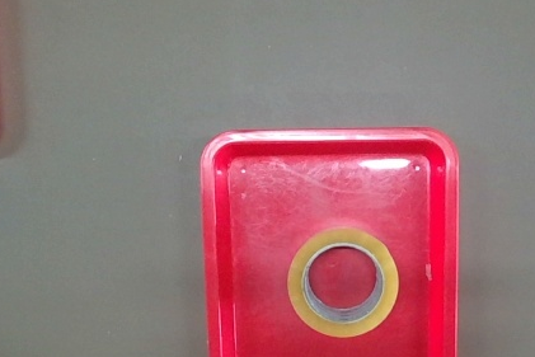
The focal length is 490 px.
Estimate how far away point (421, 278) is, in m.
0.546
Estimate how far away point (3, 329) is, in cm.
54.8
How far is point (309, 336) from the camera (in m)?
0.553
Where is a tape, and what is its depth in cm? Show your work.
Location: (334, 322)
Edge pixels: (287, 282), (398, 282)
Size in the image = 398 - 287 = 111 px
Actual size ≈ 11.3 cm
Distance = focal length × actual size / size in the image = 490 × 11.3 / 111 = 49.9 cm
